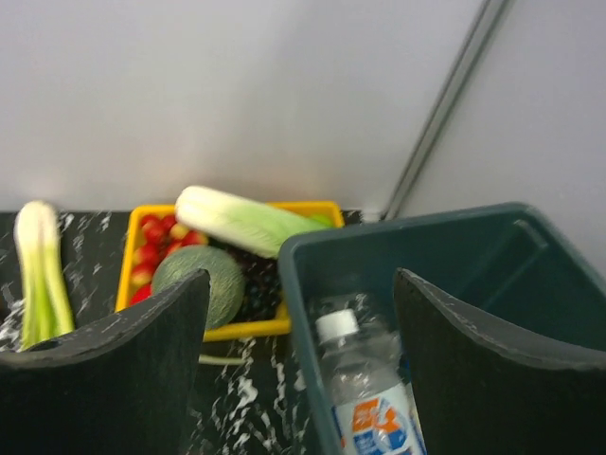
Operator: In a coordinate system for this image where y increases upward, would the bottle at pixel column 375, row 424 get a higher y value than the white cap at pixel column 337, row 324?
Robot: No.
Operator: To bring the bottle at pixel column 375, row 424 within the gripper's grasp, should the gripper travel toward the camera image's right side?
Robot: Yes.
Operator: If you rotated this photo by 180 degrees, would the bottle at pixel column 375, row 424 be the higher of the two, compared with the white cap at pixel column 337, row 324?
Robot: Yes.
